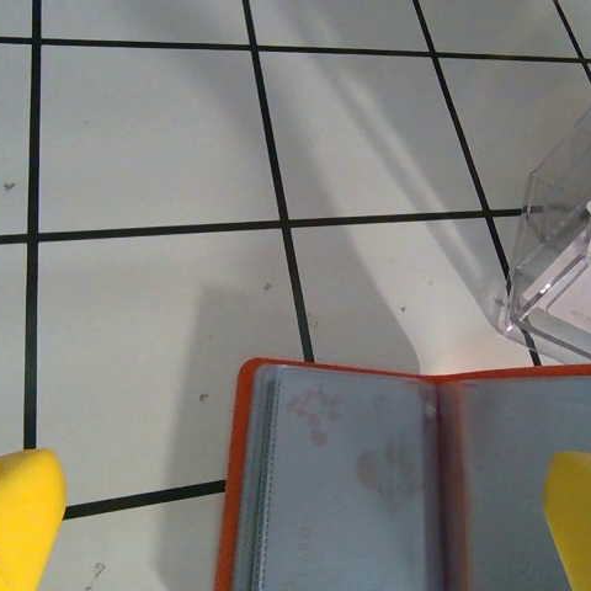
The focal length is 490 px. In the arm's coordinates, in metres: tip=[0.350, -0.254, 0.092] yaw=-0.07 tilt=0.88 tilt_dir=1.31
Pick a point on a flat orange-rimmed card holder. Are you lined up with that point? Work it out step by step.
Flat orange-rimmed card holder: at (398, 480)
Going straight down, the gripper lands at: (250, 487)
Error right in the picture ≈ 0.052 m
Error up in the picture ≈ 0.003 m
Picture right, in the arm's axes = (cos(yaw), sin(yaw)) = (cos(-0.07), sin(-0.07)) = (0.998, -0.070)
Picture up, in the arm's axes = (-sin(yaw), cos(yaw)) = (0.070, 0.998)
Move = error right × picture right + error up × picture up = 0.052 × (0.998, -0.070) + 0.003 × (0.070, 0.998) = (0.052, -0.001) m
Target = tip + move = (0.350, -0.254) + (0.052, -0.001) = (0.402, -0.255) m
Length of the move = √(0.052² + (-0.001)²) = 0.052 m
Lined up (within 0.02 m)? 0.052 ≥ 0.02, so no
